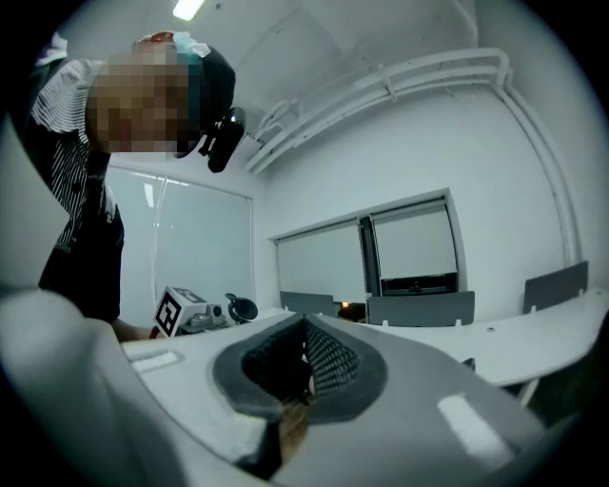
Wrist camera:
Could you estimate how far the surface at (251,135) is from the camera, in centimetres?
about 175.1 centimetres
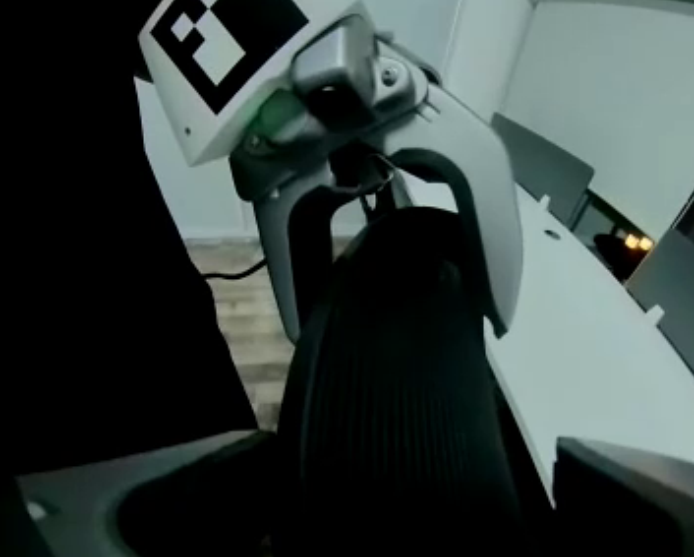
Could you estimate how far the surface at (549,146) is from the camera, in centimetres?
about 101.7 centimetres
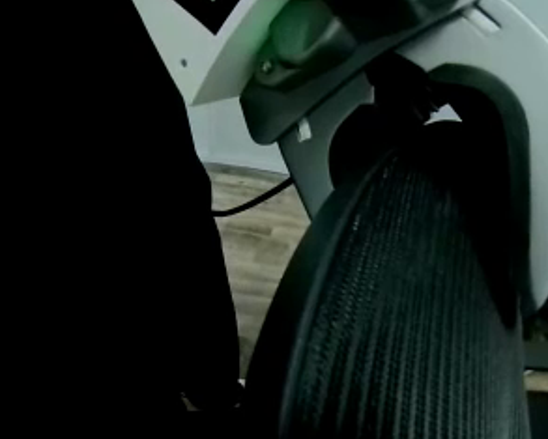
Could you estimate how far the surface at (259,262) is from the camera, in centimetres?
about 154.5 centimetres
